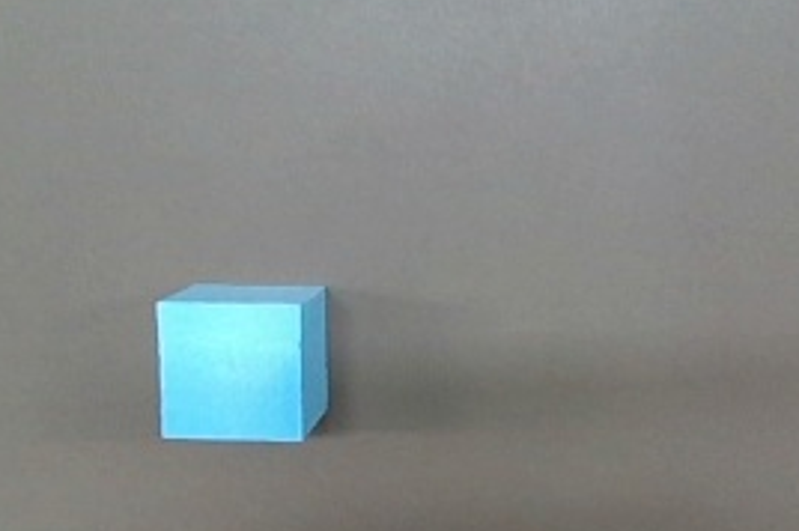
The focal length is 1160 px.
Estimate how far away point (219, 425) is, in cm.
48.3
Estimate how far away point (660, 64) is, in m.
0.502
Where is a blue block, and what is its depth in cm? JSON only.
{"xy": [242, 347], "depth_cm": 47.8}
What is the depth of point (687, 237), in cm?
51.7
